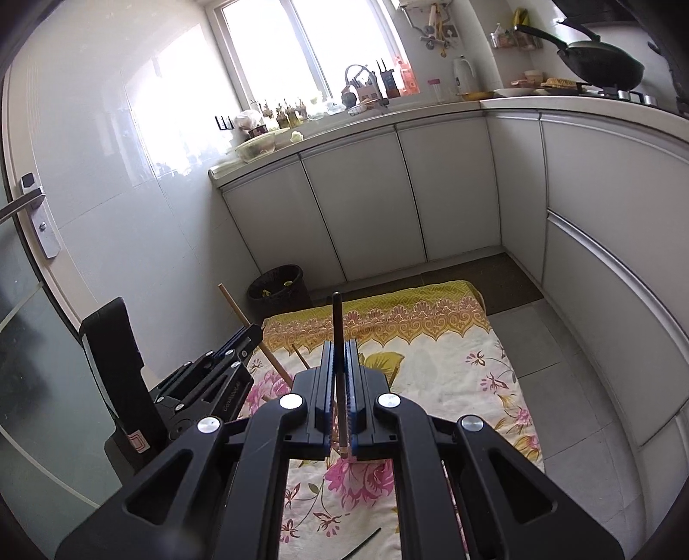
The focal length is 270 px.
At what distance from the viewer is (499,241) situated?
1139mm

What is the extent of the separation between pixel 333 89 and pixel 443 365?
5.381ft

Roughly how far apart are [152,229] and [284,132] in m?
0.891

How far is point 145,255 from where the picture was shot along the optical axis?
62.7cm

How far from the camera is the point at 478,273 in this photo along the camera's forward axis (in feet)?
3.780

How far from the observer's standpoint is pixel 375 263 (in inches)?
48.88

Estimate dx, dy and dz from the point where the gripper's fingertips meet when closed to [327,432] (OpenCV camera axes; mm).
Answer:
(-5, 7, -59)

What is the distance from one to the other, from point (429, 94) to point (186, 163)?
133.6 centimetres

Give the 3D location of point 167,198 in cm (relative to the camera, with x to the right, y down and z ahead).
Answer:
(-59.5, -29.7, 74.2)

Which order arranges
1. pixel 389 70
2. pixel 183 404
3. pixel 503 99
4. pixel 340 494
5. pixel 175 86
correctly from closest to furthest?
pixel 183 404 → pixel 340 494 → pixel 503 99 → pixel 175 86 → pixel 389 70

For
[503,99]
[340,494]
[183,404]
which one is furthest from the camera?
[503,99]

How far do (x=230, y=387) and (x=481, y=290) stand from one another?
3.776 ft

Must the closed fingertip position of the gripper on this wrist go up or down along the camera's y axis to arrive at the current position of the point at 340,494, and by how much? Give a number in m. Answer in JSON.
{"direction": "down", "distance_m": 0.311}

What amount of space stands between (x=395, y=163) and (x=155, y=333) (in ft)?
3.421

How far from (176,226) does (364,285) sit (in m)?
0.894

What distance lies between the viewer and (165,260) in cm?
70.6

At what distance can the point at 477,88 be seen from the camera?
3.371ft

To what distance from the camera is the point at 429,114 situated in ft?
2.774

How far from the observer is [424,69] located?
111.0 centimetres

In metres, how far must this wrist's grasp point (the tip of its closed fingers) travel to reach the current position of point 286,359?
0.558

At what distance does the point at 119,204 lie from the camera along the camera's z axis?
53.6 centimetres

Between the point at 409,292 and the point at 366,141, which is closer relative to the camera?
the point at 409,292

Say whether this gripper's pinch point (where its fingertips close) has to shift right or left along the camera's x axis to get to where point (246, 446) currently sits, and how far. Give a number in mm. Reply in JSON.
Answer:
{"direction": "left", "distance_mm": 26}

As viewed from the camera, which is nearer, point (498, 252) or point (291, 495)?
point (291, 495)

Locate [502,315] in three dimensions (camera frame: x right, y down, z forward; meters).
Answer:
(0.645, 0.123, 0.905)

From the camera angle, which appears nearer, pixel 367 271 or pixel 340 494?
pixel 340 494

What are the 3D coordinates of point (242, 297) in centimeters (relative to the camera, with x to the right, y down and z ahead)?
(-42.0, 5.6, 109.2)
